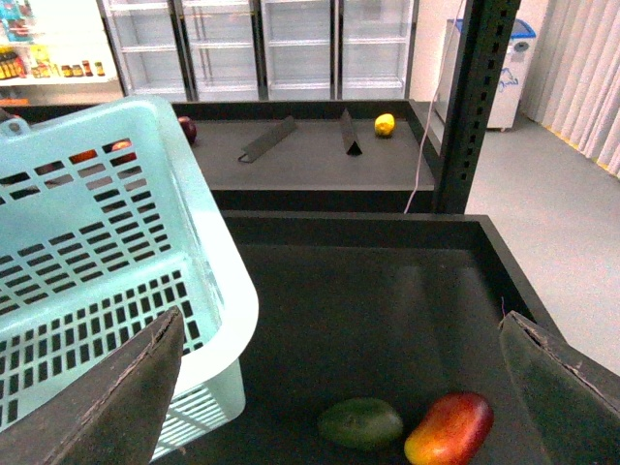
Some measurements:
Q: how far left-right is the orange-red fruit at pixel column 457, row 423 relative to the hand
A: 16.5 cm to the right, more or less.
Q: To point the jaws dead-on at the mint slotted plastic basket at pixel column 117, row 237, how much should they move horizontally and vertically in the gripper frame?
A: Go 21.8 cm to the left and 13.9 cm down.
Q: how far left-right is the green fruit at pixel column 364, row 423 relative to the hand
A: 5.7 cm to the right, more or less.
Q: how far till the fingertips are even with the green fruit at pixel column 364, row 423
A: Still 21.0 cm.
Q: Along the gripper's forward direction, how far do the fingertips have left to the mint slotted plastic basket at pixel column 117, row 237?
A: 28.3 cm or so.
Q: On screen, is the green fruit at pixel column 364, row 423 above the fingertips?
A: No.
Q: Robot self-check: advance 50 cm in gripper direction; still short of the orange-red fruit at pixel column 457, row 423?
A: no
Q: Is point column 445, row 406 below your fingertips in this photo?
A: Yes.
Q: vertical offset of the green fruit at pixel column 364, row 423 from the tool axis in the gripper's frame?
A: The TCP, moving up or down in the tool frame to center on the green fruit at pixel column 364, row 423, needs to go 35.4 cm down.
